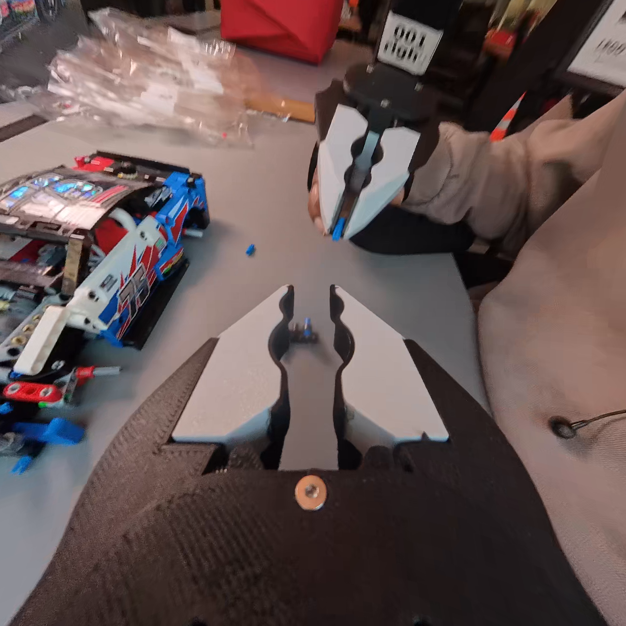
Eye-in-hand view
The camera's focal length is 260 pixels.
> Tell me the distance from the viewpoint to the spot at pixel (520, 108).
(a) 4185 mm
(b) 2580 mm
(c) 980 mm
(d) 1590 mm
(d) 1590 mm
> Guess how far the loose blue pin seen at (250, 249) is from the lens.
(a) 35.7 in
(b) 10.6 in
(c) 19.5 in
(b) 10.6 in
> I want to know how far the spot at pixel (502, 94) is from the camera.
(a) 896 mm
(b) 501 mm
(a) 896 mm
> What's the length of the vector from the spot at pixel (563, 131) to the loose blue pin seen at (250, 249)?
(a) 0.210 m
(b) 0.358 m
(b) 0.358 m
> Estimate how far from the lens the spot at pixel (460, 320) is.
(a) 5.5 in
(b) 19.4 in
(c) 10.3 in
(c) 10.3 in
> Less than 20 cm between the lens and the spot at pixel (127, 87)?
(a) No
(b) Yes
(a) No
